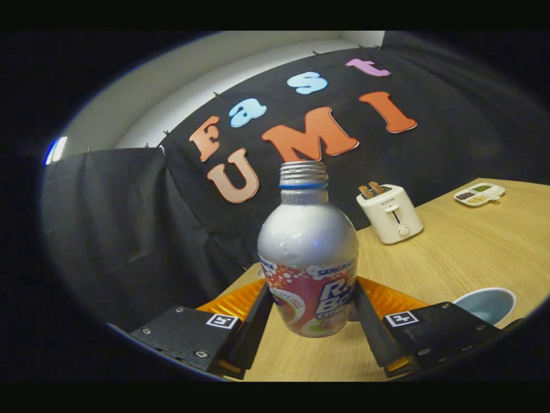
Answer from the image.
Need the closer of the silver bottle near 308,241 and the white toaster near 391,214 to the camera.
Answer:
That's the silver bottle.
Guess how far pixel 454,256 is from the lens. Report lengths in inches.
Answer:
It's about 8.9 in away.
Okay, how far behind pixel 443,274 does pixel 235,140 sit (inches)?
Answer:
Pixel 235,140 sits 31.1 in further back.
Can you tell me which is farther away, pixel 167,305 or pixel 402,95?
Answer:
Pixel 167,305.
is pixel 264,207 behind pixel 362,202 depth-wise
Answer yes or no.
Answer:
yes
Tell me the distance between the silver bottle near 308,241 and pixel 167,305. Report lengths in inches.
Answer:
Best guess: 47.2 in.
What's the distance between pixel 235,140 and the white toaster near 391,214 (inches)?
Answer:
Around 35.7 in, point to point.
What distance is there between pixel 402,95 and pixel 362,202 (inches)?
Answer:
It comes to 26.3 in.
